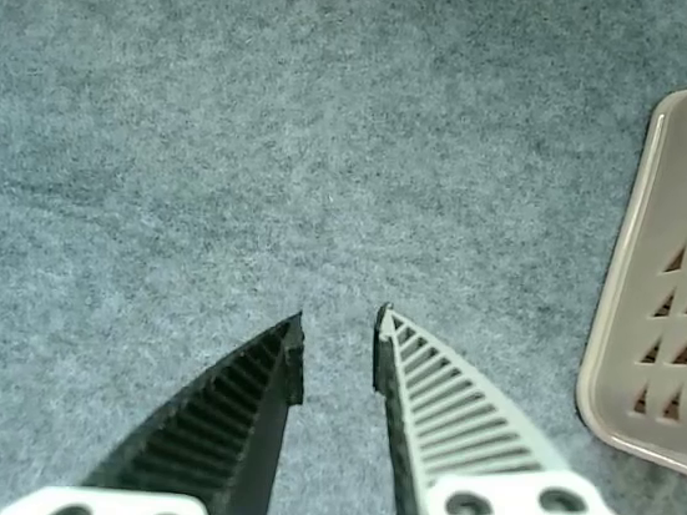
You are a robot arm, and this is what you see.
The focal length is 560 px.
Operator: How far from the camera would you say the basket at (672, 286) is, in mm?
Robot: Maybe 178 millimeters.
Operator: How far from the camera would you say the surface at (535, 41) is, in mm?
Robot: Maybe 230 millimeters.
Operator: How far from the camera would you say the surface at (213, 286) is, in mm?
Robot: Maybe 205 millimeters.
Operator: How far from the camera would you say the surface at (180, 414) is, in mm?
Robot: Maybe 97 millimeters.
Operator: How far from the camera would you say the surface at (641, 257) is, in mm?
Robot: Maybe 204 millimeters.
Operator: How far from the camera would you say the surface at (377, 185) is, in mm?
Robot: Maybe 216 millimeters.
